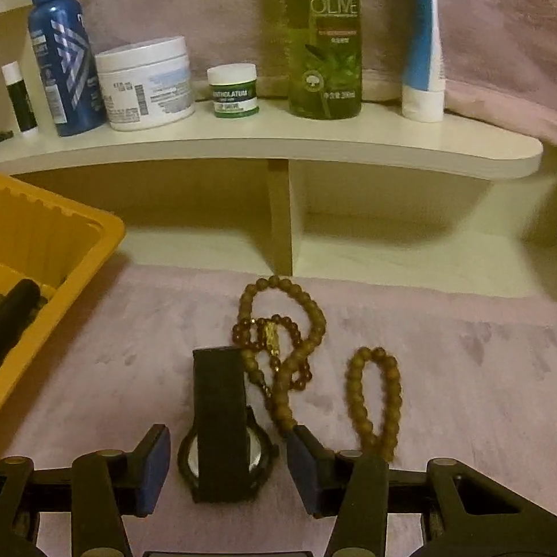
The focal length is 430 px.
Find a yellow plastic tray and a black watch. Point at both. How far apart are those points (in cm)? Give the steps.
Yellow plastic tray: pixel (91, 228), depth ≈ 27.2 cm
Black watch: pixel (223, 440), depth ≈ 18.0 cm
Difference in the image plane ≈ 14.5 cm
Depth difference = 27.2 - 18.0 = 9.2 cm
Total distance = sqrt(difference in the image plane^2 + depth difference^2) = sqrt(14.5^2 + 9.2^2) = 17.2 cm
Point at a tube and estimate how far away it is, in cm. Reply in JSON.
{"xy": [424, 33], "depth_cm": 18.9}
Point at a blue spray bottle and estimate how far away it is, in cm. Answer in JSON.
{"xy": [59, 50], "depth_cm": 24.2}
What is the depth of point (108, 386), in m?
0.23
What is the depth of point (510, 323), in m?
0.23
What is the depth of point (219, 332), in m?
0.25
